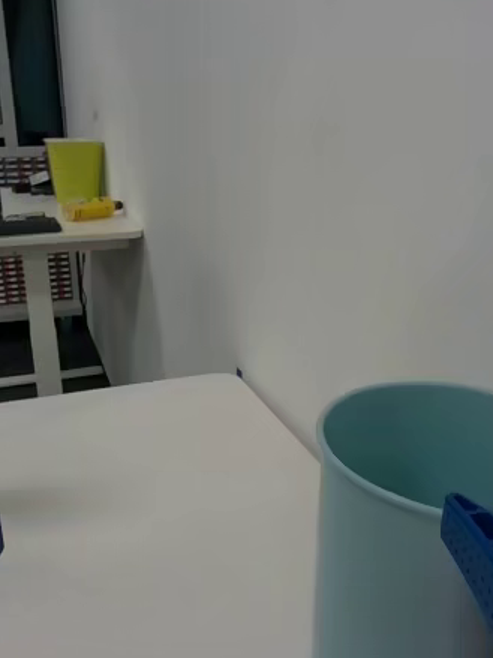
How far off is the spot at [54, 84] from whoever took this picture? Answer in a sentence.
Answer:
The depth of the spot at [54, 84] is 328.0 centimeters.
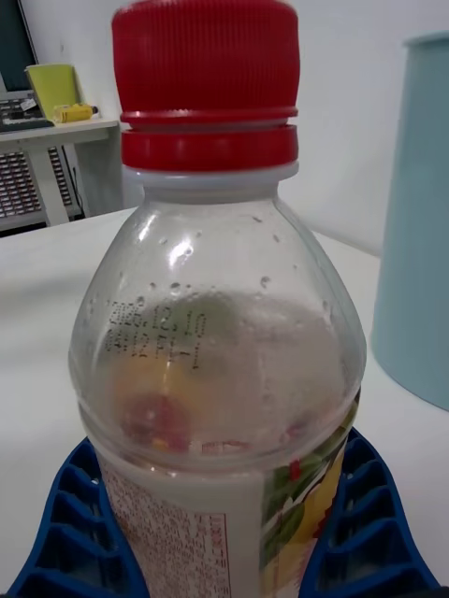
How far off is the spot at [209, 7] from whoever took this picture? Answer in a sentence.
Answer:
The depth of the spot at [209, 7] is 6.2 centimeters.
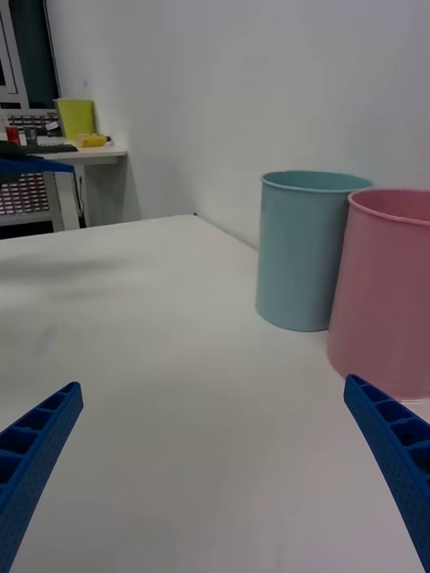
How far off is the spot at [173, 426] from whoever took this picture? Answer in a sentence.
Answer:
The depth of the spot at [173, 426] is 39.0 centimeters.
